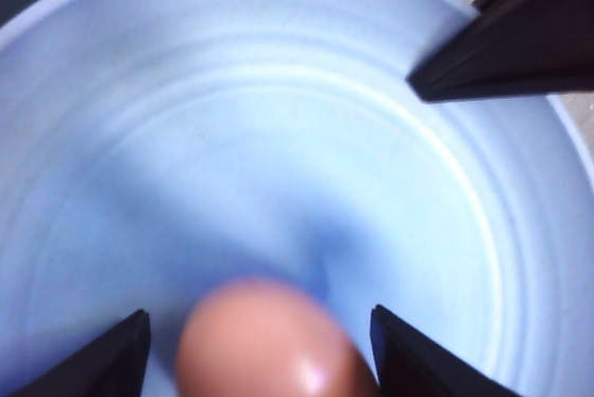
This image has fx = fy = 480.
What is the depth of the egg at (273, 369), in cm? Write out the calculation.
Physical span ≈ 4.5 cm
Edges: (175, 369), (369, 369)
Span in pixels = 369 − 175 = 194 px
Distance from the camera = focal length × physical span / span in pixels = 480 × 4.5 / 194 = 11.1 cm
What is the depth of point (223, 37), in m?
0.136
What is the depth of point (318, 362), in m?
0.107
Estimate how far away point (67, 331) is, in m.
0.131
